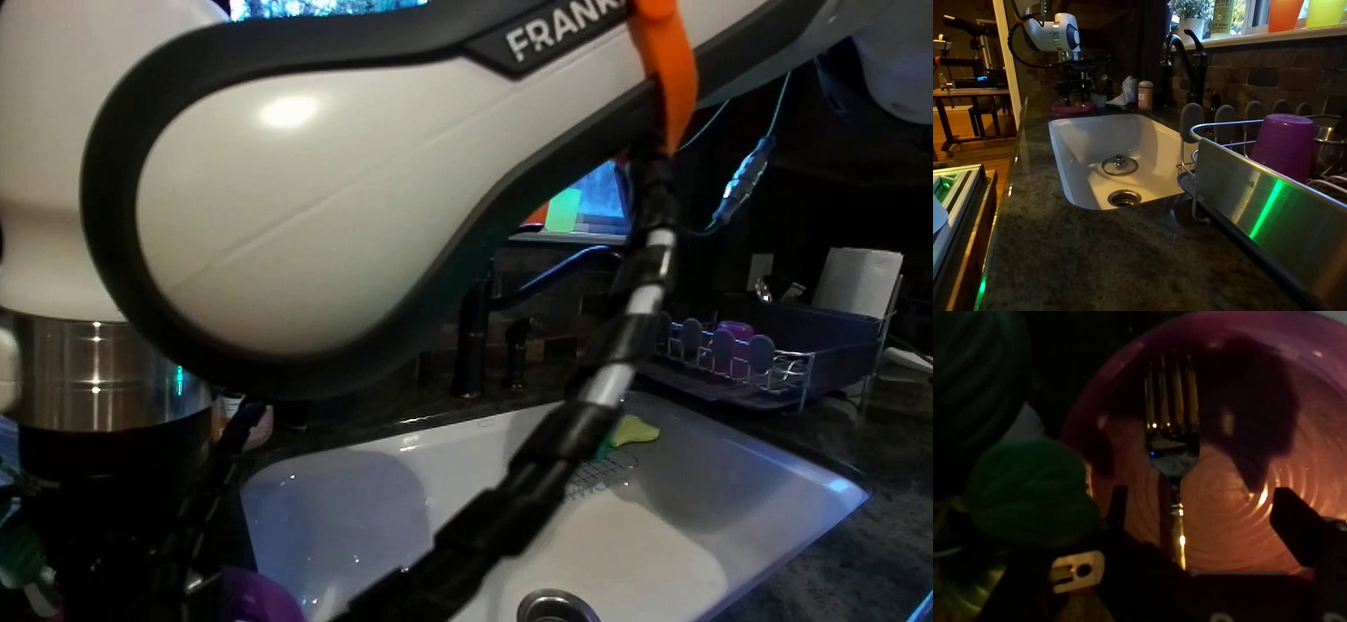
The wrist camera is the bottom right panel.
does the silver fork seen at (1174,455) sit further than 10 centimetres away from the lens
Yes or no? Yes
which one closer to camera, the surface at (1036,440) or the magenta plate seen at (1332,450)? The surface at (1036,440)
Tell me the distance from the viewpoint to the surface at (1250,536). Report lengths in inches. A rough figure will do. 8 inches
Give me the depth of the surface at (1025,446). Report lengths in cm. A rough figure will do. 8 centimetres
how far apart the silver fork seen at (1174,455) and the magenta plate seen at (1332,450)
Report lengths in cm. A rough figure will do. 9 centimetres
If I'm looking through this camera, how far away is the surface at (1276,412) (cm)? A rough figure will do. 16 centimetres
